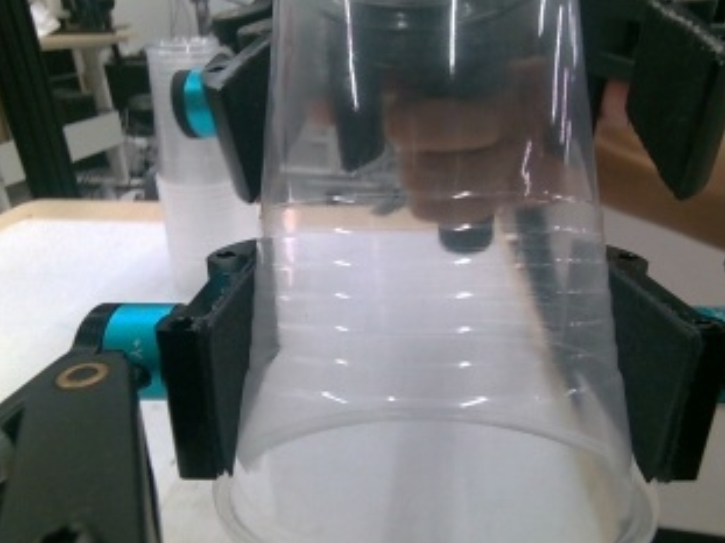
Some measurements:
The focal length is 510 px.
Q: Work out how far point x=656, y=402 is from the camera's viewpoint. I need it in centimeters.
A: That's 8.1 cm.
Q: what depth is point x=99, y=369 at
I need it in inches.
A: About 2.8 in.
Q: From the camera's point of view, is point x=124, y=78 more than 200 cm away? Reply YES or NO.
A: YES
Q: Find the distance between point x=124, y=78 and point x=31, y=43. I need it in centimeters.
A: Roughly 157.9 cm.
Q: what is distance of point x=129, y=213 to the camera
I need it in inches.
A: 23.7 in.
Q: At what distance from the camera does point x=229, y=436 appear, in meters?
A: Its depth is about 0.083 m.
